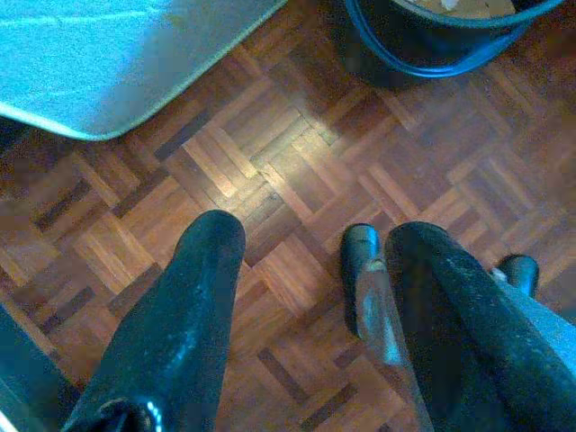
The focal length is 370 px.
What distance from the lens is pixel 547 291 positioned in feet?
2.129

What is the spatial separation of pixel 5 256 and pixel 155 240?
27.7 centimetres

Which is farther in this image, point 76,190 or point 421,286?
point 76,190

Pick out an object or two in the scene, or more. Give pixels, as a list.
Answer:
- bin [432, 44]

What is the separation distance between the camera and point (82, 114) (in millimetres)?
507

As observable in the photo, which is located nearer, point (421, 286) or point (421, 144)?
point (421, 286)

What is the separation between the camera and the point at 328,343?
65.6cm

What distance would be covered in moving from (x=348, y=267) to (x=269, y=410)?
30.1 centimetres

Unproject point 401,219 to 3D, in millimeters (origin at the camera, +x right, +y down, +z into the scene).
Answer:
(203, 4, 651)

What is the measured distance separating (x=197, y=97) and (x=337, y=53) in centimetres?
26.3

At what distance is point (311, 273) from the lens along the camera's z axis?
65.2 cm

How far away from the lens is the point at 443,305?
0.069 m

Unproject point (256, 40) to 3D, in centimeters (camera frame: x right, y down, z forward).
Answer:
(-5.6, -31.5, 64.4)

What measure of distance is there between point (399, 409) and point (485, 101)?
579 millimetres

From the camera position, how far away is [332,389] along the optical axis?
0.657 meters

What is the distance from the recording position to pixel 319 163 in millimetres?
650

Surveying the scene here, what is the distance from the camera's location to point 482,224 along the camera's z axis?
2.130 feet

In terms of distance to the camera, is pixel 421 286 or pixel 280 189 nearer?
pixel 421 286
